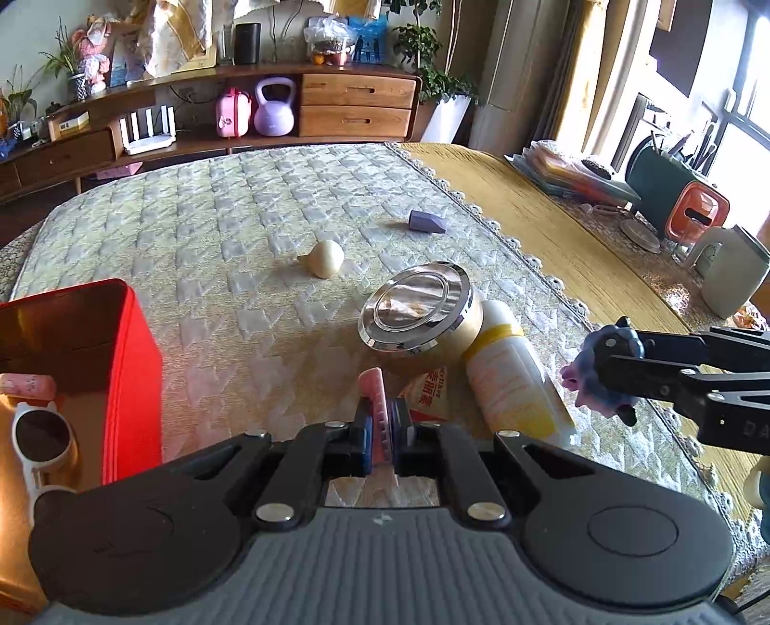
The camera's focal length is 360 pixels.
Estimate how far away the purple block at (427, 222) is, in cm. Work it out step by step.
Physical size ≈ 3.9 cm
Edge pixels: (408, 219), (446, 226)
Apparent size = √((446 - 408)² + (226 - 219)²) = 39 px
Distance from the camera = focal length × physical size / apparent size = 360 × 3.9 / 39 = 36.0 cm
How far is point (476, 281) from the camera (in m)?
0.31
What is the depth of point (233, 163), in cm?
41.9
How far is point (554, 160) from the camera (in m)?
0.52
